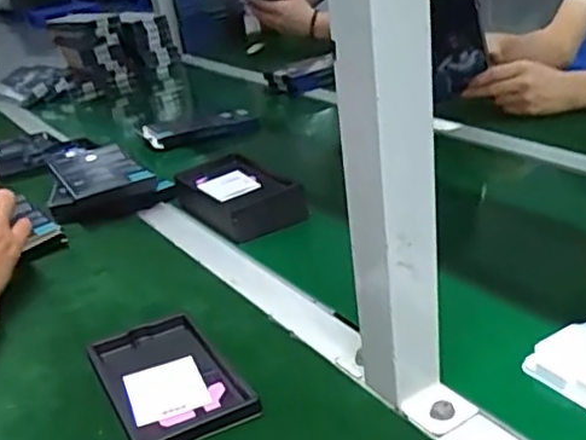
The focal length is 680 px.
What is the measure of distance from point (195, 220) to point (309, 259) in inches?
6.18

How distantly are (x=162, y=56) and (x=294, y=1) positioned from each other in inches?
13.20

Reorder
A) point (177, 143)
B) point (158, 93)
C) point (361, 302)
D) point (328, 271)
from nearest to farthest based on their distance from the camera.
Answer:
1. point (361, 302)
2. point (328, 271)
3. point (177, 143)
4. point (158, 93)

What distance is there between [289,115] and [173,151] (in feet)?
1.06

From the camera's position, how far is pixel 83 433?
1.598ft

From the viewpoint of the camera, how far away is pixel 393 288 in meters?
0.43

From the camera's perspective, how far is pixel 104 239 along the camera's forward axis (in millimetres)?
825

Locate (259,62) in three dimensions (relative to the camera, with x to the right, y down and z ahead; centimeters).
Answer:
(-8.3, -39.7, 183.5)

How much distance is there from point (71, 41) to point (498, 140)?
3.677 ft

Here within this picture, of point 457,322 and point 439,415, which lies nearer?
point 439,415

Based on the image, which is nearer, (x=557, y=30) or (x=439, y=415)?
(x=439, y=415)

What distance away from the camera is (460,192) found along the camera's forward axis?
1.04 m

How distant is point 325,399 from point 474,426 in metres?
0.11

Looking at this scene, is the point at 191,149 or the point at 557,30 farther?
the point at 557,30

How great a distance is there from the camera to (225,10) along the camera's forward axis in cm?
191.1

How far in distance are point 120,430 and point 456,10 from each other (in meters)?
0.72

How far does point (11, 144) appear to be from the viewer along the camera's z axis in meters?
1.23

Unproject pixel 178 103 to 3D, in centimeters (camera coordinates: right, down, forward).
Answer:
(-26.6, -26.5, 166.9)

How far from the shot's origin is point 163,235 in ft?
2.72

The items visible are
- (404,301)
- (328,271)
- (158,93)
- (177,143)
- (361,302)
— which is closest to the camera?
(404,301)

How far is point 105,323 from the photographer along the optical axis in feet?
2.10

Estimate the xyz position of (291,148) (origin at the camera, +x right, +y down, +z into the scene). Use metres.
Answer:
(0.000, -0.112, 1.130)

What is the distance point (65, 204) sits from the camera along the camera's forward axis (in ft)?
2.88
